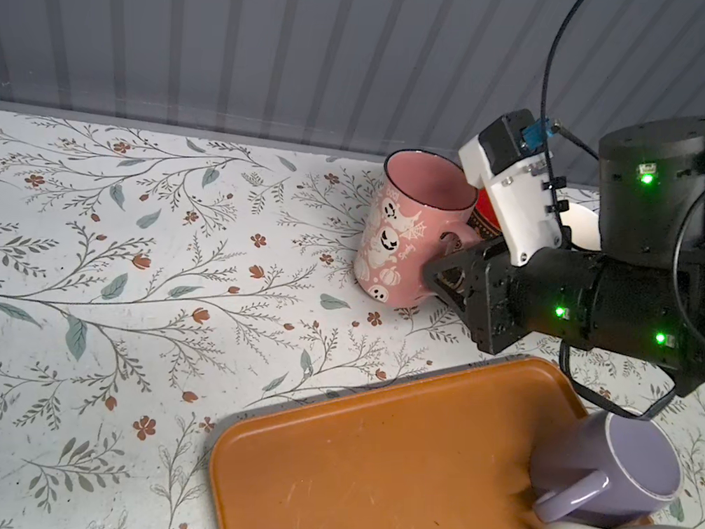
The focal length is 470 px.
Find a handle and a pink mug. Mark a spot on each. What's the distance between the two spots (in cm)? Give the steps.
Handle: pixel (556, 502), depth: about 37.4 cm
Pink mug: pixel (421, 207), depth: about 39.5 cm
Gap in the image plane: about 24.5 cm
Depth gap = 39.5 - 37.4 = 2.1 cm
Total distance = sqrt(gap in the image plane^2 + depth gap^2) = sqrt(24.5^2 + 2.1^2) = 24.6 cm
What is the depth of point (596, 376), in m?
0.54
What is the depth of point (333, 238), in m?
0.53
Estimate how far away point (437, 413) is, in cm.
44.0
